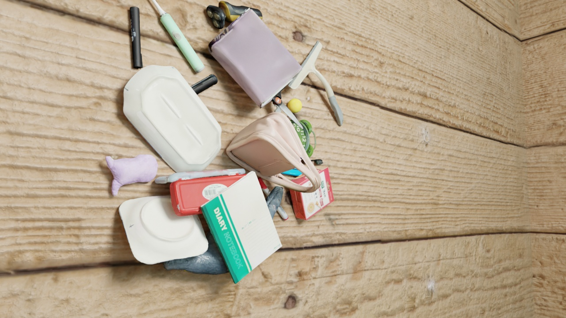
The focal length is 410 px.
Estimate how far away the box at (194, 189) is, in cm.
90.7
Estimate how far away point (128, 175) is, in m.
0.824
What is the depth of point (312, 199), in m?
1.128
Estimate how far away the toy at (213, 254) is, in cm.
95.6
